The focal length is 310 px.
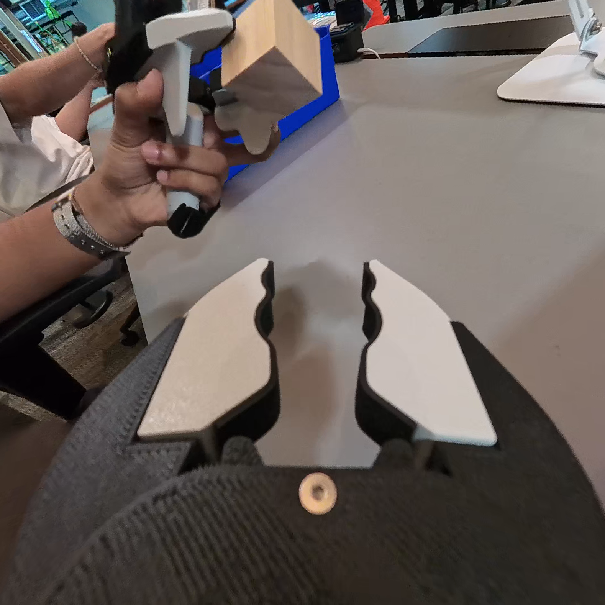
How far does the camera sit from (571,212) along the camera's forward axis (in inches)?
8.37

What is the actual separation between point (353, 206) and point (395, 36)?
22.50 inches

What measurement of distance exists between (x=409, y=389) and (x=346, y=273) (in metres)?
0.200

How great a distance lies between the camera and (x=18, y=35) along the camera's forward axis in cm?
433.1

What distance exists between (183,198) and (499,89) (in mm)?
384

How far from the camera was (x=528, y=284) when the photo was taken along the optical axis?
19.6 cm

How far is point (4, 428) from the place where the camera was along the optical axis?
279 mm

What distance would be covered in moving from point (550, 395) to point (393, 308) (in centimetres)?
12.7

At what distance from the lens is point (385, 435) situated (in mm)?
74

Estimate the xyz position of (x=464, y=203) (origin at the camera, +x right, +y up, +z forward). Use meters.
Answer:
(0.145, 0.089, 0.259)

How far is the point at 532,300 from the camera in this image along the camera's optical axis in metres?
0.189

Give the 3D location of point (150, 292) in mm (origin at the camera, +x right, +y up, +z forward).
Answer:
(-174, 14, 370)

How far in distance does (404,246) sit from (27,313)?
418 mm

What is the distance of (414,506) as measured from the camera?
0.051 meters

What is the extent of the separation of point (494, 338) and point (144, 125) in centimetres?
27.2

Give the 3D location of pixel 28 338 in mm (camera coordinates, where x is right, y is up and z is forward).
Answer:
(-304, -38, 368)

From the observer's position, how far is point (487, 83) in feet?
1.184

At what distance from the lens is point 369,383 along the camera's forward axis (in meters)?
0.075
